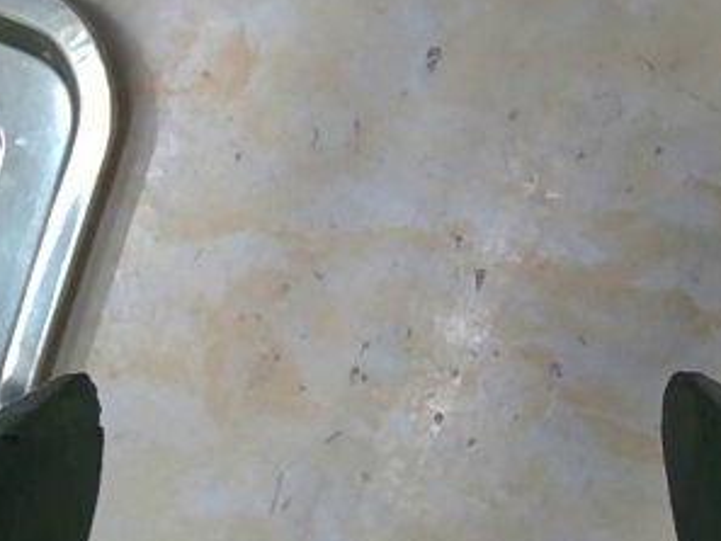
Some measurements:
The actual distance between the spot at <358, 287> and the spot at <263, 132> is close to 1.9 inches.
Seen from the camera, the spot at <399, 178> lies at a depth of 10.6 inches.
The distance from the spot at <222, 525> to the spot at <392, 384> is 2.5 inches.
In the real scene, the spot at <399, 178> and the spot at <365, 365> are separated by 1.9 inches, point to point.
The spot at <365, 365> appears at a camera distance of 10.8 inches.
